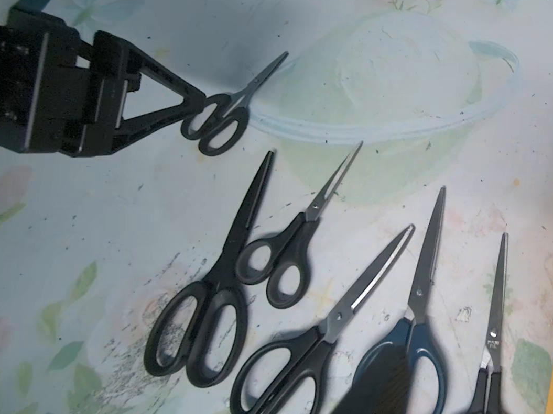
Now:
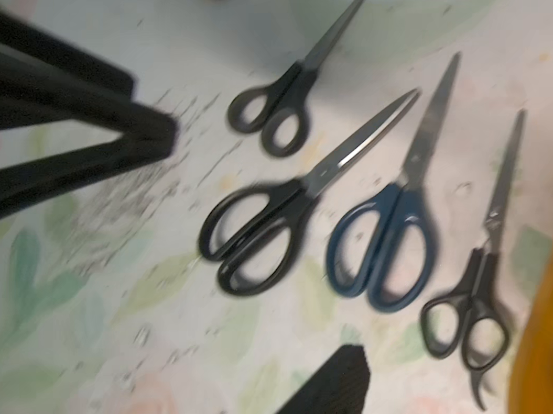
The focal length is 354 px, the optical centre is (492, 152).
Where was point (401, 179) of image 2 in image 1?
[409, 314]
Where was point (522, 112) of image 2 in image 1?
[505, 235]
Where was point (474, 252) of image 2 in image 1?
[480, 372]
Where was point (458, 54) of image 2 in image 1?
[443, 187]
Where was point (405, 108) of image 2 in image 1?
[403, 245]
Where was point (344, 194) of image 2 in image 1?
[358, 334]
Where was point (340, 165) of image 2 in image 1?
[353, 308]
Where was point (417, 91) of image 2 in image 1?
[411, 227]
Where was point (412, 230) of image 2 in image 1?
[424, 359]
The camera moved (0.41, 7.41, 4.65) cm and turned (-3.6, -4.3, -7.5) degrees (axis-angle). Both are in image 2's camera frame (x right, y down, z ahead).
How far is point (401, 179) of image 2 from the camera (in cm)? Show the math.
In image 1: (409, 314)
Lens distortion: small, but non-square pixels can throw off triangulation
Depth by eye: about 24.2 cm
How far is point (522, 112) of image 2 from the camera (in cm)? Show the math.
In image 1: (505, 235)
Lens distortion: small, but non-square pixels can throw off triangulation
Depth by eye: about 24.8 cm
